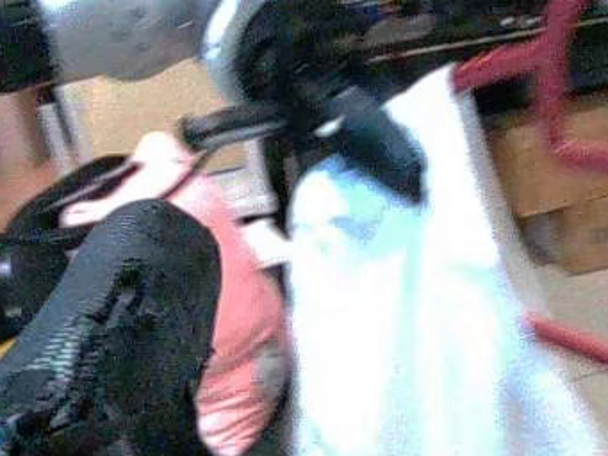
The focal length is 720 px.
The depth of the point at (245,449) is 0.91 m.
Straight-line distance, the point at (398,257) to the point at (304,31): 0.10 m.
In the depth comparison of the point at (238,426) and the point at (398,257), the closer one is the point at (398,257).
The camera is separated from the point at (304,31) by 0.29 m.
The point at (41,221) appears at a camera distance of 0.88 m.
The actual distance between the point at (277,116) and the point at (238,426) is close to 0.68 m.
